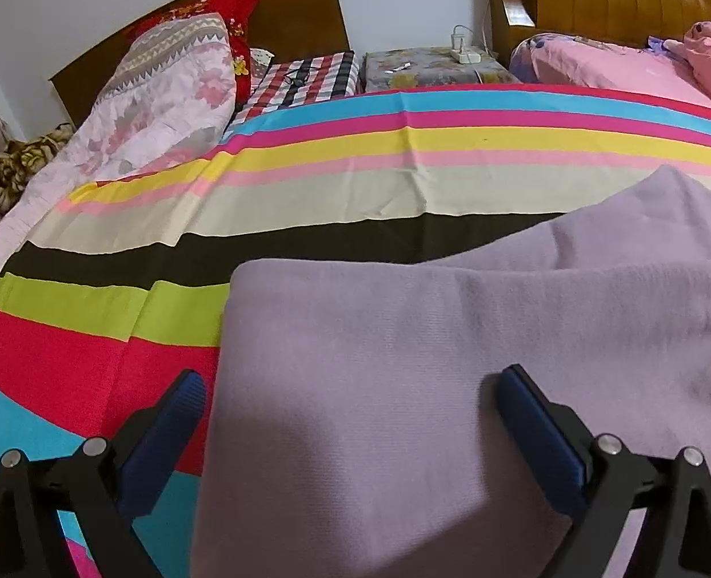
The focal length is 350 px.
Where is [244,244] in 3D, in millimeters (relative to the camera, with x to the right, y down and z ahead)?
(-70, -28, 214)

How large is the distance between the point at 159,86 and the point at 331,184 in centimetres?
96.5

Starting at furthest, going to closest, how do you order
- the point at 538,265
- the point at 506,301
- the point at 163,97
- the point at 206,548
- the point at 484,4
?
the point at 484,4, the point at 163,97, the point at 538,265, the point at 506,301, the point at 206,548

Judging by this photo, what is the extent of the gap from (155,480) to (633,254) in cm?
21.4

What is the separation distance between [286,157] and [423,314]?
0.708ft

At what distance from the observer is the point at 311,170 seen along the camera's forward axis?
10.25 inches

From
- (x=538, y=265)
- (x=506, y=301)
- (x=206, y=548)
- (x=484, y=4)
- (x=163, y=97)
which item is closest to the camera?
(x=206, y=548)

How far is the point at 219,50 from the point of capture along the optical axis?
803mm

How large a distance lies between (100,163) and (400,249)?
1.11 metres

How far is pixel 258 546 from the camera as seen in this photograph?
8.1cm

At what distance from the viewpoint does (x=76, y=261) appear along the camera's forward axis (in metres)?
0.23

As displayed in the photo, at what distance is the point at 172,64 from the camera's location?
2.651 ft

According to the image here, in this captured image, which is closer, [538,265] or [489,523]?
[489,523]

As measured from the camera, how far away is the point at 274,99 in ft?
3.07

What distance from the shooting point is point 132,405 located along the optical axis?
15.0cm

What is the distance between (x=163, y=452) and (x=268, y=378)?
0.04 m

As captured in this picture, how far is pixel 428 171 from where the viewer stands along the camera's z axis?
236 mm

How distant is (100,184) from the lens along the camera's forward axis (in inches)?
13.28

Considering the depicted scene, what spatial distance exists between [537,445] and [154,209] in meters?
0.32

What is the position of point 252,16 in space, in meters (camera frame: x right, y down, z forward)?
(-0.401, -1.057, 1.025)

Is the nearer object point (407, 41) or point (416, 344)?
point (416, 344)

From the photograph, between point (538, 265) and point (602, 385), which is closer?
point (602, 385)

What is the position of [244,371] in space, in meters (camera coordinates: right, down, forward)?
(-0.038, 0.028, 0.114)
